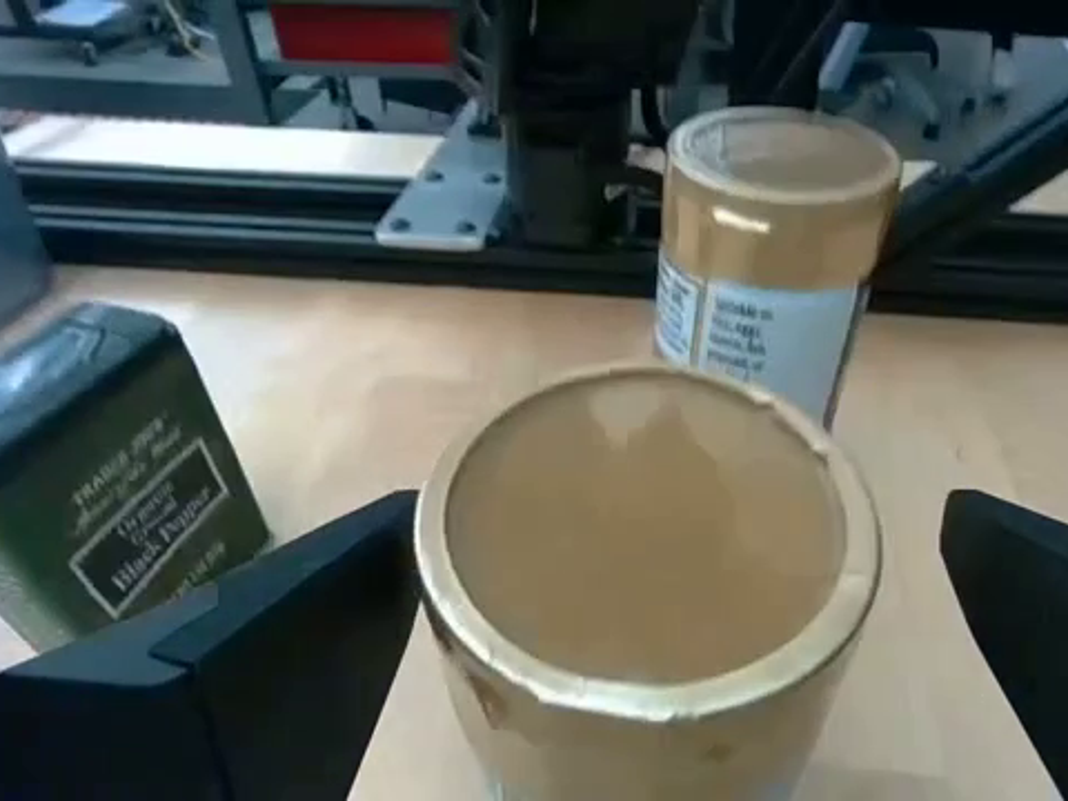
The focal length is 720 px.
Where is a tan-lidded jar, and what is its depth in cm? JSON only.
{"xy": [650, 541], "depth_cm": 11.9}
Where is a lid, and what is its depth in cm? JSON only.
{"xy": [766, 154], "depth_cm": 18.8}
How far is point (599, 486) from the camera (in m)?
0.115
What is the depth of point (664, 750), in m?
0.076
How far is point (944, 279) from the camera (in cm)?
31.2
